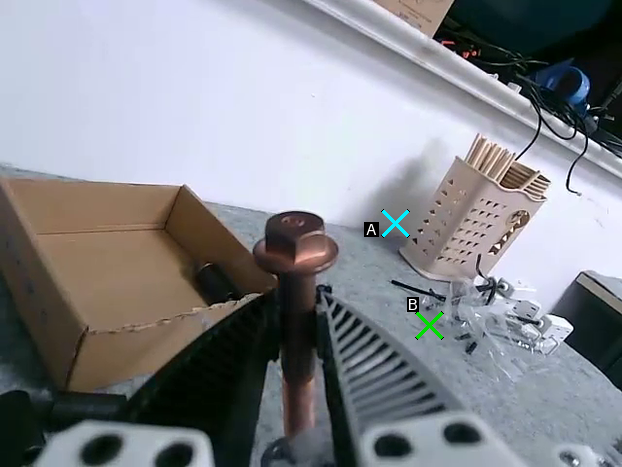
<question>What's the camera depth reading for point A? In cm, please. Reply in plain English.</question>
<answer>That's 70.0 cm.</answer>
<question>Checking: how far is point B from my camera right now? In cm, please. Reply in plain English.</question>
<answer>It's roughly 48.8 cm from the lens.</answer>
